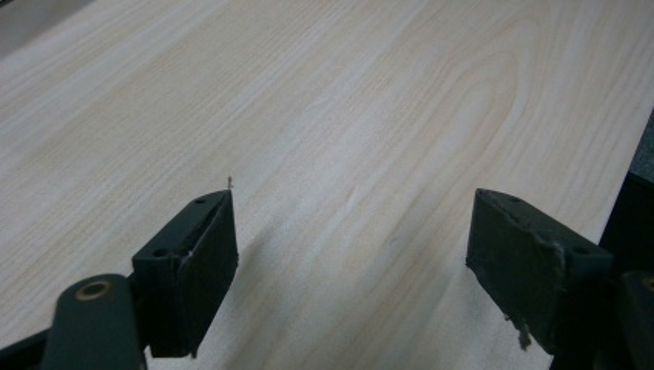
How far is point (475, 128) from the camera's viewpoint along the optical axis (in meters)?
0.137

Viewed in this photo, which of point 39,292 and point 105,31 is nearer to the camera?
point 39,292

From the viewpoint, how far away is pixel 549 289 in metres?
0.065

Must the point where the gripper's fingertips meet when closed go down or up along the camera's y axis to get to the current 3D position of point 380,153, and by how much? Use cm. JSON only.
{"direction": "up", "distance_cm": 2.0}

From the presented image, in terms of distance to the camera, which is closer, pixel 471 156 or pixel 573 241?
pixel 573 241

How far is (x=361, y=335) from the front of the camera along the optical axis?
10.5cm

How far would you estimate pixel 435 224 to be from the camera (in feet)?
0.394

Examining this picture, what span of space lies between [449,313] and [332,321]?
0.038 metres

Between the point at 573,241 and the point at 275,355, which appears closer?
the point at 573,241

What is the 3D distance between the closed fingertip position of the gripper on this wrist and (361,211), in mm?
9

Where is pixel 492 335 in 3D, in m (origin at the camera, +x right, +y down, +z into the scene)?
(0.053, 0.048, 0.105)

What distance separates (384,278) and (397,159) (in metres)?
0.046

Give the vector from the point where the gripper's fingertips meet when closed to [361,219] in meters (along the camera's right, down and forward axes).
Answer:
(0.003, 0.005, 0.007)

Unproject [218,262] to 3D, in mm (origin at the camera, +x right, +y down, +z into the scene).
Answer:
(-26, 19, 81)

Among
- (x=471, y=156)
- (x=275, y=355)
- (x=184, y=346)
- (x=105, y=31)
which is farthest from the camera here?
(x=105, y=31)

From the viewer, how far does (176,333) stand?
64mm

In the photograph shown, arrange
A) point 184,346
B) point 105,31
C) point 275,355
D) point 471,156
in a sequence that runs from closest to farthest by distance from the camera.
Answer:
point 184,346 → point 275,355 → point 471,156 → point 105,31

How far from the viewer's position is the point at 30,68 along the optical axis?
146 mm

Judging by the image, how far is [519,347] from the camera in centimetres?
10.4

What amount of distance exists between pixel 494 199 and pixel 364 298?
0.051 metres

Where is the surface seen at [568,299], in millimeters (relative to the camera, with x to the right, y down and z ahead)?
(46, 22, 63)

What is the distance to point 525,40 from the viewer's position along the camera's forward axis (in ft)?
0.520

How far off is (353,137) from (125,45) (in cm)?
11.4

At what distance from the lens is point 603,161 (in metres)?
0.132

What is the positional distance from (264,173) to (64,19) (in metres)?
0.130

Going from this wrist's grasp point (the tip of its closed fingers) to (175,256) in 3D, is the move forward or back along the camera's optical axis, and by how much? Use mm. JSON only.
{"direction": "back", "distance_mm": 51}

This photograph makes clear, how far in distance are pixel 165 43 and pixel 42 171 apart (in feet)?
0.244
